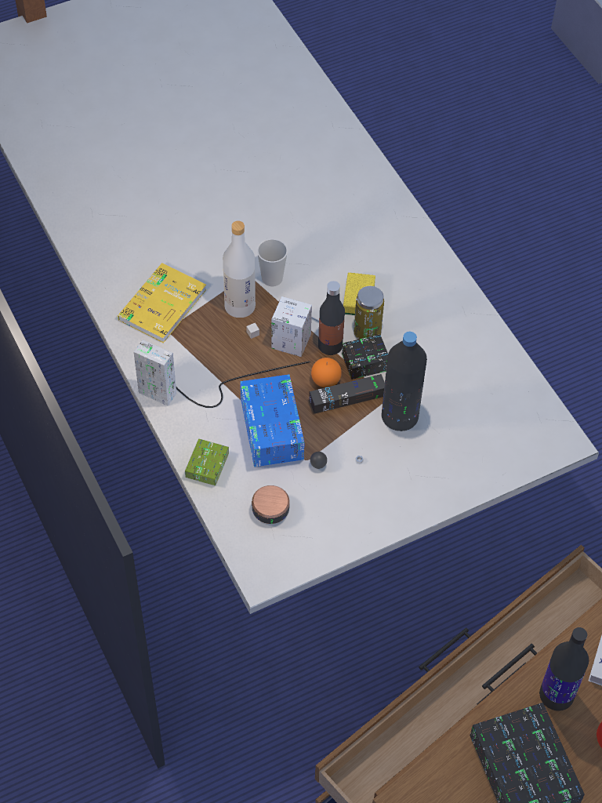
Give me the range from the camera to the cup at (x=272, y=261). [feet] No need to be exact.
12 feet
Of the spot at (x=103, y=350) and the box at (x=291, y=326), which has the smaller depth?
The box at (x=291, y=326)
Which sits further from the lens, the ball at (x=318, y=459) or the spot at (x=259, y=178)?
The spot at (x=259, y=178)
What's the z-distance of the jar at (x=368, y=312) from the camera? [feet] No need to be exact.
12 feet
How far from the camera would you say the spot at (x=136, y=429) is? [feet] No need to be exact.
14 feet
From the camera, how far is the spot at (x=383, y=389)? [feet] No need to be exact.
12 feet
